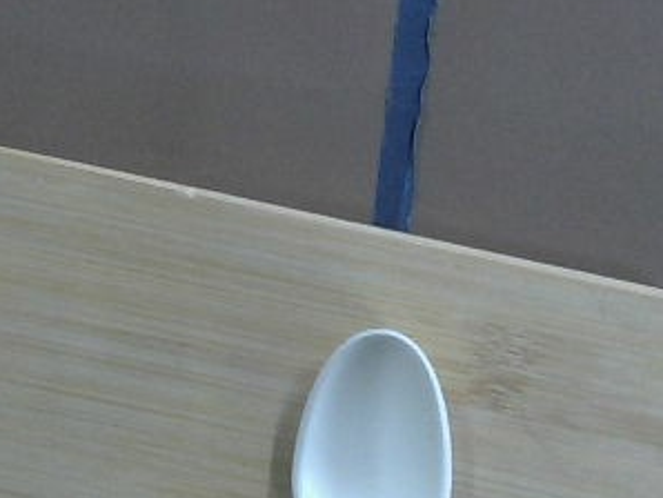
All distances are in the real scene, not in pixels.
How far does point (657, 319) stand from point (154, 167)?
123 mm

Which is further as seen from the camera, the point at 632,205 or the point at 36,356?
the point at 632,205

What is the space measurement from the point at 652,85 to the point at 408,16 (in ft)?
0.209

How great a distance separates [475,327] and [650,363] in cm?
4.0

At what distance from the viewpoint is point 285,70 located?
0.256 m

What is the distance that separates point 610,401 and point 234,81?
0.117 metres

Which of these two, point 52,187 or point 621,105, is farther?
point 621,105

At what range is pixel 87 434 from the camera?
23.0 centimetres

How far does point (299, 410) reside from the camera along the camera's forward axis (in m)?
0.233

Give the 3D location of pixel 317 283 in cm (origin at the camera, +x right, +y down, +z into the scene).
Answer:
(-0.3, 0.8, 23.5)

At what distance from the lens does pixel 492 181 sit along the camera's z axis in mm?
255

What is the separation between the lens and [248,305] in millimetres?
234

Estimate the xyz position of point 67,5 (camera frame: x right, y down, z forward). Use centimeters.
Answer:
(-6.6, -6.1, 25.6)

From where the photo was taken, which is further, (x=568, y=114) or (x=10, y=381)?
(x=568, y=114)

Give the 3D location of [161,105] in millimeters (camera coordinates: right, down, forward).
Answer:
(-42, -35, 254)

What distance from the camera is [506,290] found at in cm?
23.7

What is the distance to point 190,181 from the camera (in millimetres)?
252

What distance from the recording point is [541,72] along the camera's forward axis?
258mm

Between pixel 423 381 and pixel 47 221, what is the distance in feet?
0.301

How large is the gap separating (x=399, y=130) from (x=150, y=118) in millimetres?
62

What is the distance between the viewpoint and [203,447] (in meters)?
0.231
